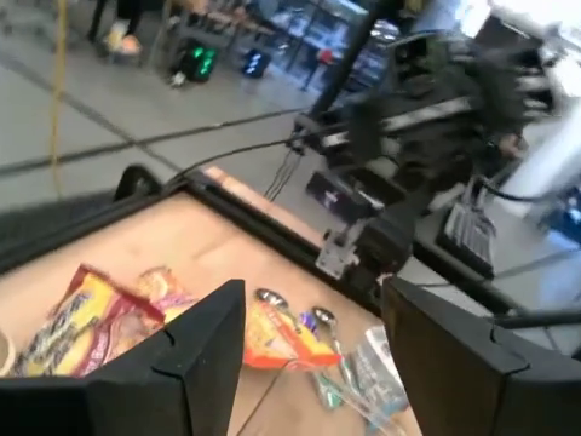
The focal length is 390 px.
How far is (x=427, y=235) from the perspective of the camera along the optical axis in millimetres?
1000

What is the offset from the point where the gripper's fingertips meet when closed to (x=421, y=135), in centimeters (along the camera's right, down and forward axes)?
(10.5, -9.0, 22.7)

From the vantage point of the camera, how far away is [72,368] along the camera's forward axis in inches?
11.85

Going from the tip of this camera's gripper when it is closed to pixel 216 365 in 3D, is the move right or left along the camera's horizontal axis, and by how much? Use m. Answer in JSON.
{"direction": "left", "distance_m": 0.020}

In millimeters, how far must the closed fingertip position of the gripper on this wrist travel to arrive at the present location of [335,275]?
603

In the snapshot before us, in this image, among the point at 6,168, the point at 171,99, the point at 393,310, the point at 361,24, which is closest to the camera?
the point at 393,310

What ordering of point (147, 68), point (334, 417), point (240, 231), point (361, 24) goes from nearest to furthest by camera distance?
point (334, 417), point (240, 231), point (361, 24), point (147, 68)

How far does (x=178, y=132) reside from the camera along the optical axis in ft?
10.857

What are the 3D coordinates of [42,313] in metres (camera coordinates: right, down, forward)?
(-0.249, 0.095, 0.380)

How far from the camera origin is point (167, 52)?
458.2 cm

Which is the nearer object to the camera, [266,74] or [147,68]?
[147,68]

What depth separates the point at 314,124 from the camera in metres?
1.101

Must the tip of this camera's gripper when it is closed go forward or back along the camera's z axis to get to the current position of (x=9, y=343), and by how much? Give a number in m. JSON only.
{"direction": "forward", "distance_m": 0.120}

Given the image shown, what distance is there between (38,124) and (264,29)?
366.3 cm

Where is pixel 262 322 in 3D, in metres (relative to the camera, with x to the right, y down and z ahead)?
(-0.033, 0.119, 0.445)

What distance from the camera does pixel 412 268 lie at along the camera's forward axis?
98.3 cm

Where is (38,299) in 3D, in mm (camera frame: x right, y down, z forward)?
(-259, 84, 388)

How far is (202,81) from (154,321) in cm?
516.5

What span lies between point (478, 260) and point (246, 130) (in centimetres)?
370.1

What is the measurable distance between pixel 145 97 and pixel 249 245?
3416 mm

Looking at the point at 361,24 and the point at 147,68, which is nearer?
the point at 361,24

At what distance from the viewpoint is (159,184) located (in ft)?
2.108

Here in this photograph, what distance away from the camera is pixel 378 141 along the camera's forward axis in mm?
323

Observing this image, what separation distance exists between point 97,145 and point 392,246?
2350 millimetres

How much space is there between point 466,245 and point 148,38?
454.3cm

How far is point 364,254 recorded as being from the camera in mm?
695

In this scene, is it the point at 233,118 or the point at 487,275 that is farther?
the point at 233,118
